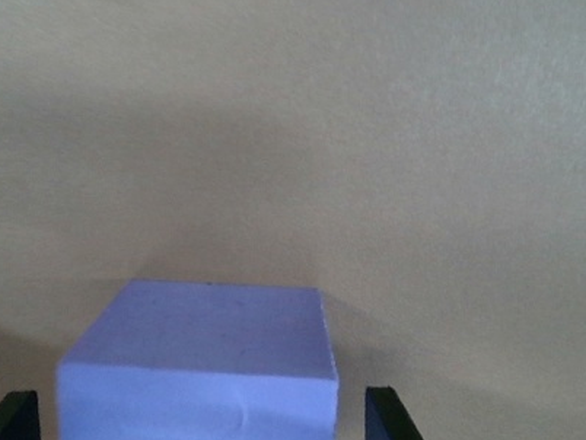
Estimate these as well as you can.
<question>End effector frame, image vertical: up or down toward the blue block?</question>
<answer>In this camera frame, the fingers aim at the blue block once they move up.</answer>
